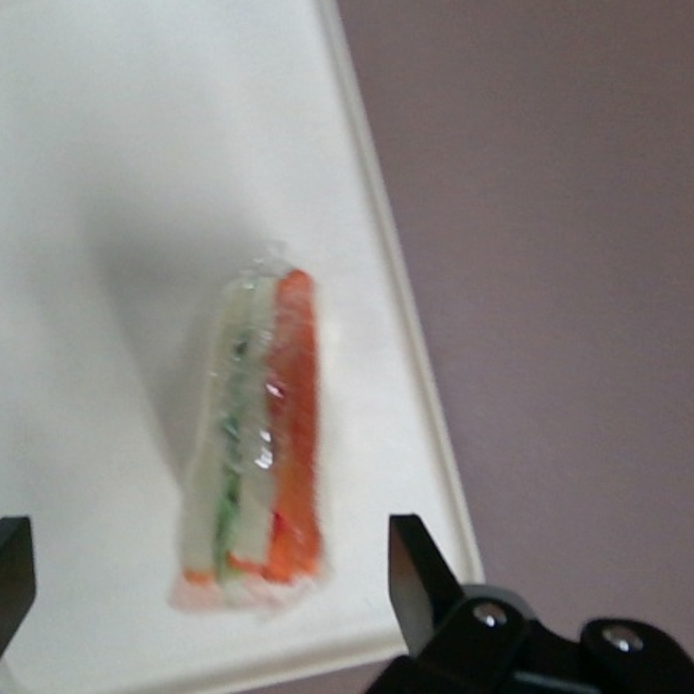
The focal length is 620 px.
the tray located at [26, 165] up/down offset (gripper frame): 10.6 cm up.
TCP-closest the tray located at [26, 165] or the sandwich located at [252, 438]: The sandwich.
